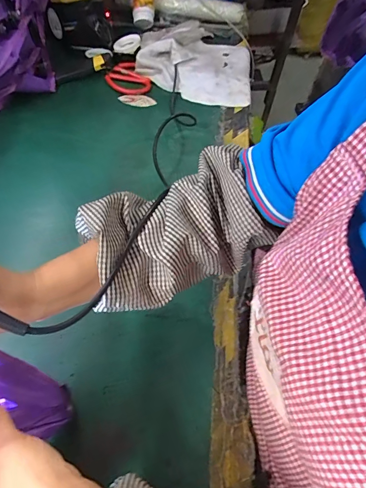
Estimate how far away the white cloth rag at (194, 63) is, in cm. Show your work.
Opposite edges: (141, 38), (250, 87)
Actual size: about 24.9 cm
Size in the image = sqrt((250 - 141)^2 + (87 - 38)^2) = 120 px
Focal length: about 350 px
Distance = focal length * actual size / size in the image = 350 * 24.9 / 120 = 72.6 cm
